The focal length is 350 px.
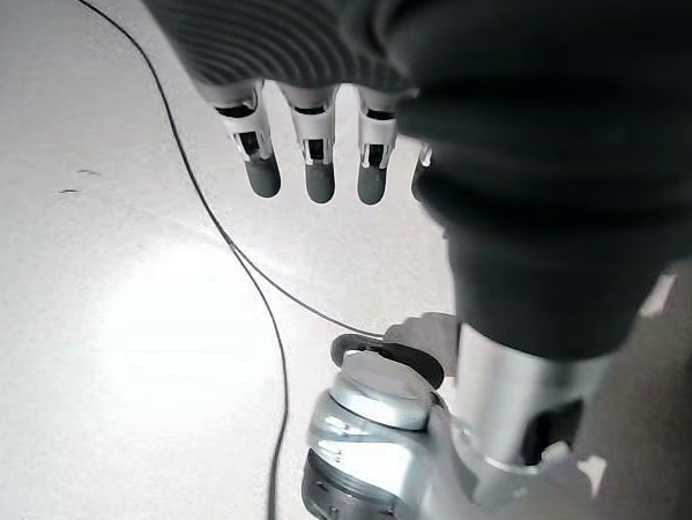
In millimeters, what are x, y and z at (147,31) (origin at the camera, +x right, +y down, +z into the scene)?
(-367, -416, 694)

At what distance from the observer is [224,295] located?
0.623 metres

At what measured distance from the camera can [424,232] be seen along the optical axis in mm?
637

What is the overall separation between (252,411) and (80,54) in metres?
0.732

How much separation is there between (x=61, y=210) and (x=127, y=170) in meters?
0.144

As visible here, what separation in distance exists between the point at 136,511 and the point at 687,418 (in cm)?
97.4

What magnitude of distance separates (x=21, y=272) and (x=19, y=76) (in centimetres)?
37.3

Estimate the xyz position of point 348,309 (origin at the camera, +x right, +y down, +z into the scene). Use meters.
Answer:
(0.003, 0.086, 0.614)

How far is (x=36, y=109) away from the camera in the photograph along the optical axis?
689mm

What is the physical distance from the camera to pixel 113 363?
2.034ft

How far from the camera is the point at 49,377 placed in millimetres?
622

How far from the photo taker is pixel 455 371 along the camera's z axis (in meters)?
0.600

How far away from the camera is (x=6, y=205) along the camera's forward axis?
667 mm

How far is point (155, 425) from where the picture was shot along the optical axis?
0.602m

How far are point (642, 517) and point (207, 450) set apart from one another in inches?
29.74

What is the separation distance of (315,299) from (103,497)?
0.513m

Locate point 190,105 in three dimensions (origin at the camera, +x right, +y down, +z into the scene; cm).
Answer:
(-28.4, -27.7, 67.2)

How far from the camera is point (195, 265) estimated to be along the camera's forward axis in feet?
2.077
